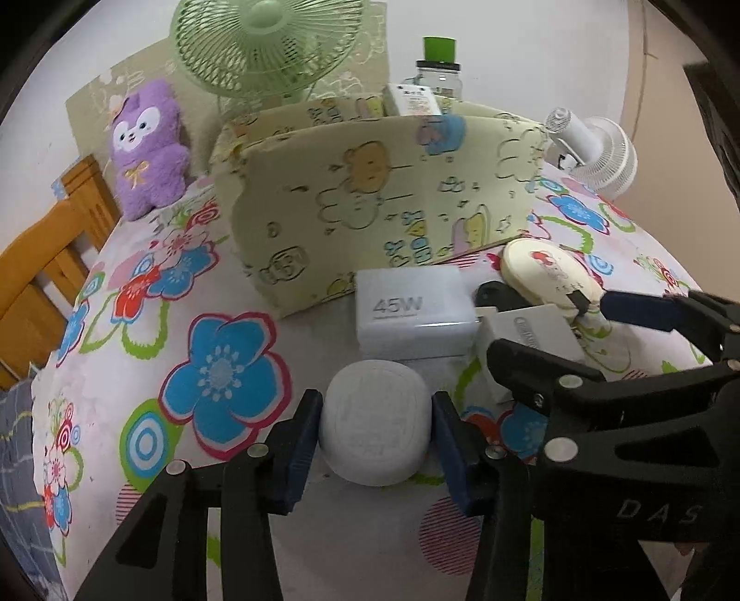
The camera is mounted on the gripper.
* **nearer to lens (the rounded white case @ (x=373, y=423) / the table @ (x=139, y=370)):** rounded white case
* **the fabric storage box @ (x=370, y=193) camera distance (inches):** 5
